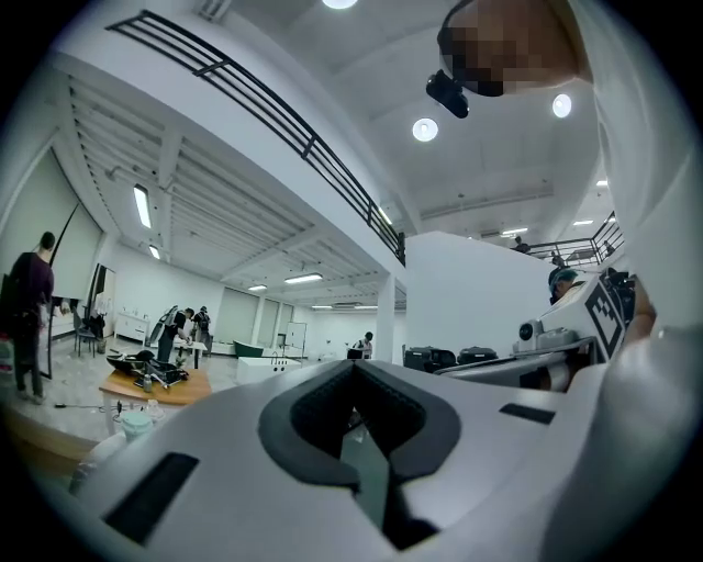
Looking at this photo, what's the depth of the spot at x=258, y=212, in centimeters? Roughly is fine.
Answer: Roughly 201 cm
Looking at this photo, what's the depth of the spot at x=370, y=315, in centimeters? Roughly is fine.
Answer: Roughly 602 cm
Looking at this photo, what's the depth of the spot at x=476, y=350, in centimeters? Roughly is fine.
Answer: Roughly 207 cm
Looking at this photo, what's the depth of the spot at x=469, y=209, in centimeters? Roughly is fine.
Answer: Roughly 548 cm
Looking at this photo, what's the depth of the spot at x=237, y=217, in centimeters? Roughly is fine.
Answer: Roughly 212 cm
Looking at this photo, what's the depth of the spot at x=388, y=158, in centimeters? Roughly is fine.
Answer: Roughly 394 cm
